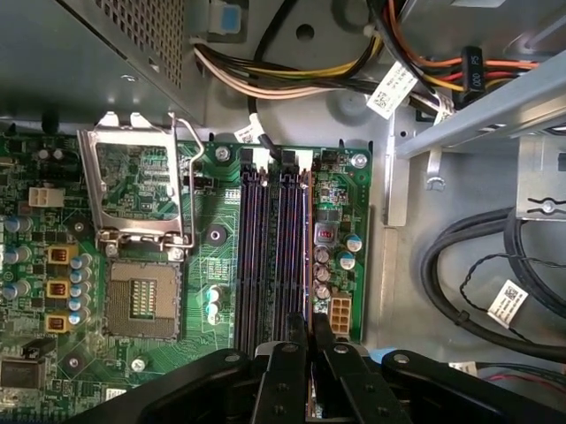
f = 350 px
What's the grasp width for the CPU socket at <141, 300>? -> 0.040 m.
What's the camera depth reading for the CPU socket at <141, 300>? -> 0.189 m.
Please estimate how far the ram at <307, 248> lies from the CPU socket at <141, 300>. -> 0.094 m.
please estimate depth for the ram at <307, 248> -> 0.179 m.
